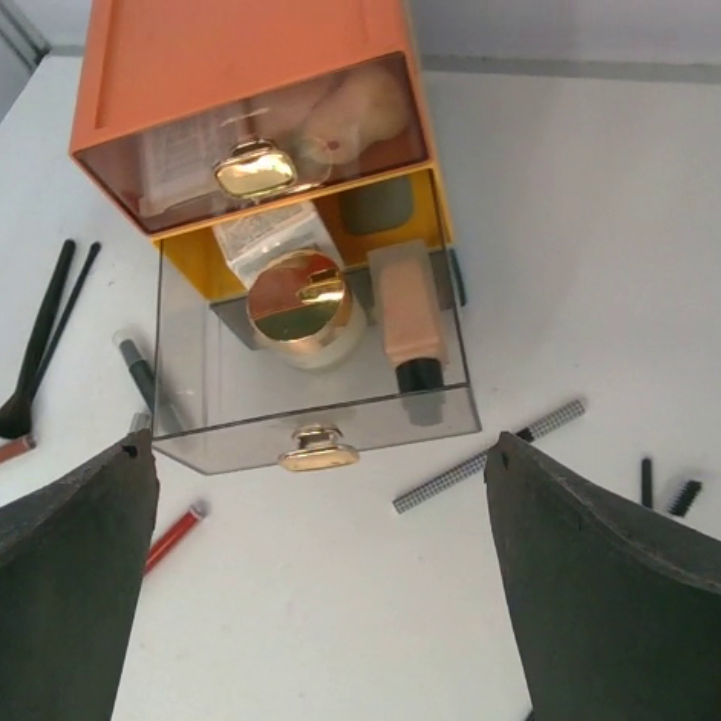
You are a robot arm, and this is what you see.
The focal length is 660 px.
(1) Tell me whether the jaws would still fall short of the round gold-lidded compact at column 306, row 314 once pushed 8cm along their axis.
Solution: Yes
